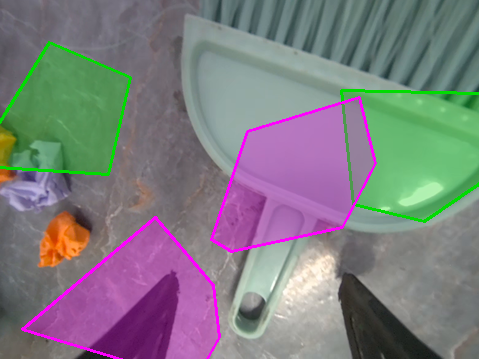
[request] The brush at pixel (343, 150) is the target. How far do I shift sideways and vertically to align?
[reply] right: 34 mm, up: 57 mm
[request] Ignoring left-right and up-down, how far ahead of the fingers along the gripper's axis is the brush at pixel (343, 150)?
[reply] 14 mm
